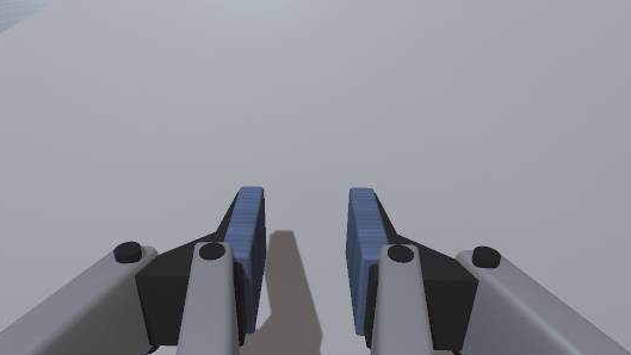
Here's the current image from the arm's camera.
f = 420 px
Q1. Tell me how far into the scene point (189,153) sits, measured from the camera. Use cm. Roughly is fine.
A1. 12 cm

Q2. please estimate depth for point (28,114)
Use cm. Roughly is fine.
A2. 12 cm

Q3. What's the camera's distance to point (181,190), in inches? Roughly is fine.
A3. 5 in

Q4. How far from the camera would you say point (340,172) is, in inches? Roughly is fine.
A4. 5 in

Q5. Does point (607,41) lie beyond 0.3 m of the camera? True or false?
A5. false

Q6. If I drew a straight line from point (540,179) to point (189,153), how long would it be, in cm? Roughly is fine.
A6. 10 cm

